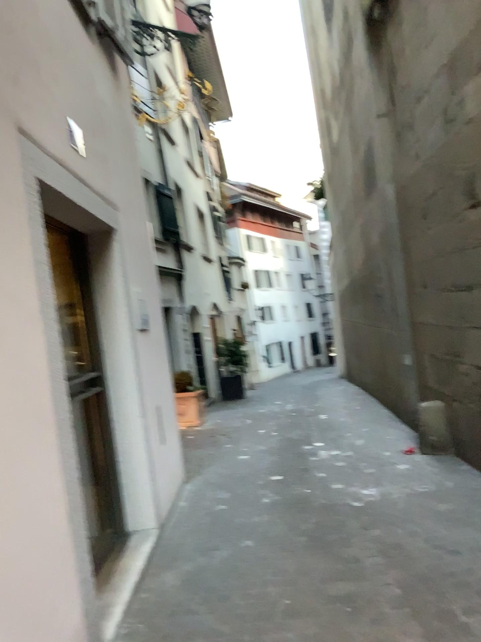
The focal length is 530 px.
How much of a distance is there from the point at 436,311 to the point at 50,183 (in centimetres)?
344

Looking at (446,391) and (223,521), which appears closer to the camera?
(223,521)

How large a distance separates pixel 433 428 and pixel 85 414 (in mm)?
3110

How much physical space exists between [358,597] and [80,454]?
6.03 ft

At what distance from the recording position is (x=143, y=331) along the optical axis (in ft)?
13.2

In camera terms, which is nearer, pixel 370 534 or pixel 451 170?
pixel 370 534

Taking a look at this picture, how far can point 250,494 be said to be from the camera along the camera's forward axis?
4.33 m

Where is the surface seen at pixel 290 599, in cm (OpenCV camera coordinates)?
(25, 139, 261)

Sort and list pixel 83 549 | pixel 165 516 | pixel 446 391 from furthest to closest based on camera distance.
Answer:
1. pixel 446 391
2. pixel 165 516
3. pixel 83 549

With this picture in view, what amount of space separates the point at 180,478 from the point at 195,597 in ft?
6.33

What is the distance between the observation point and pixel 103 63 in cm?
389

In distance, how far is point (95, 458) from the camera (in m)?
3.59

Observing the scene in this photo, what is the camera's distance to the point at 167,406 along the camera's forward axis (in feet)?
14.7

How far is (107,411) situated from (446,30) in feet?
12.2

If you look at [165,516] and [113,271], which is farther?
[165,516]

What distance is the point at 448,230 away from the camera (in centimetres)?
427

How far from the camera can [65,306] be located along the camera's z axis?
352 cm

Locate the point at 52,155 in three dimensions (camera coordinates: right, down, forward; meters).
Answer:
(-0.88, -0.74, 2.51)

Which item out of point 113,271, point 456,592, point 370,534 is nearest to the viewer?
point 456,592

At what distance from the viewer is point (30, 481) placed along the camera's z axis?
5.87 feet

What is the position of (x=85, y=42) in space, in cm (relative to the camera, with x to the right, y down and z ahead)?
(-99, -173, 342)

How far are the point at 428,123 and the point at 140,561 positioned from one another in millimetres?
4051

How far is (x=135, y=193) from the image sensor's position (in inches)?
175
